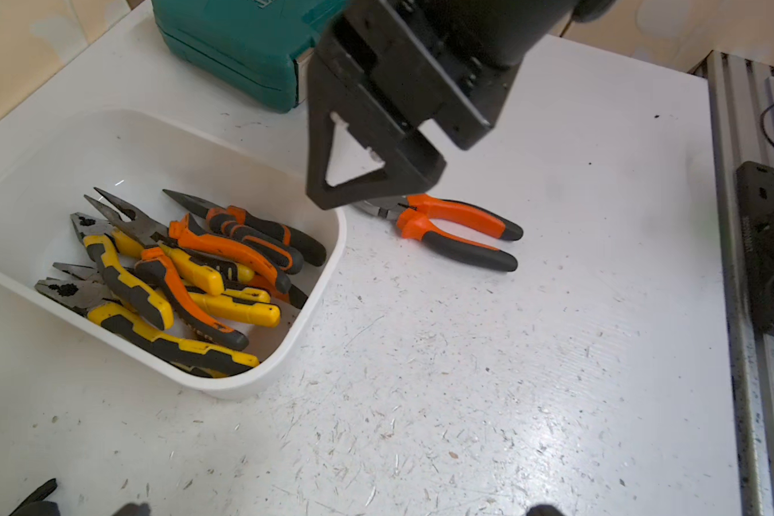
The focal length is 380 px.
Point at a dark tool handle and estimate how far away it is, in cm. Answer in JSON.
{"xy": [415, 225], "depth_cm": 33.3}
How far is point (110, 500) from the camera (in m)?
0.244
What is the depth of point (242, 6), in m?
0.404
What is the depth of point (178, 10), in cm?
40.1
